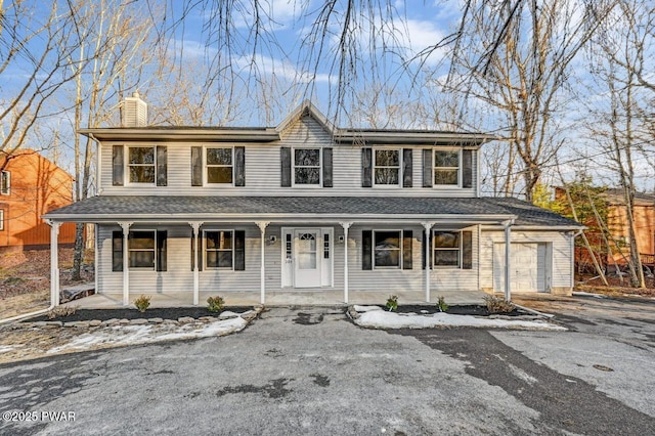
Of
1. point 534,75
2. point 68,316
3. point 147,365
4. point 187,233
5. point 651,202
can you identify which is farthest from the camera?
point 651,202

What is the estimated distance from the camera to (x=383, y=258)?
9961mm

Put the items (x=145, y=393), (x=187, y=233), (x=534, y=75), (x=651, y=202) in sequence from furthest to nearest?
(x=651, y=202) > (x=187, y=233) > (x=145, y=393) > (x=534, y=75)

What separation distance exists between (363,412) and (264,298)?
5.61 metres

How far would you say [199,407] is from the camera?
3.65 meters

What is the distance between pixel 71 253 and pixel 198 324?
19914 millimetres

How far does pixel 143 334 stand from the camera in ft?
20.4

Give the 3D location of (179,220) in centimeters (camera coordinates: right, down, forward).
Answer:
(-388, 7, 816)

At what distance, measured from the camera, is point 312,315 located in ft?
24.9

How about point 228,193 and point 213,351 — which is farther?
point 228,193

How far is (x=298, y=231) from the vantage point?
9.91 m

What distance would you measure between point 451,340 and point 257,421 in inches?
161

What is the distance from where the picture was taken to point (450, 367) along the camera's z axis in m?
4.71

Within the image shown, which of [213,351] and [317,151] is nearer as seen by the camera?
[213,351]

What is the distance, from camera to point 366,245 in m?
9.84

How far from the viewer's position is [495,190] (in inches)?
711

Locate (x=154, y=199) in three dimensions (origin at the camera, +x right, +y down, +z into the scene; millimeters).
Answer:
(-5249, -573, 9422)

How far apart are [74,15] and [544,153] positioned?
1734 cm

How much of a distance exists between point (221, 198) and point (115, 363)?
18.5 feet

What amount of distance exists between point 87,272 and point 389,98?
689 inches

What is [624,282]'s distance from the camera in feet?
43.3

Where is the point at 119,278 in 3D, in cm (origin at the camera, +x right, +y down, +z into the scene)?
(-637, 186, 952)

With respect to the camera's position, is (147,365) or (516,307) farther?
(516,307)
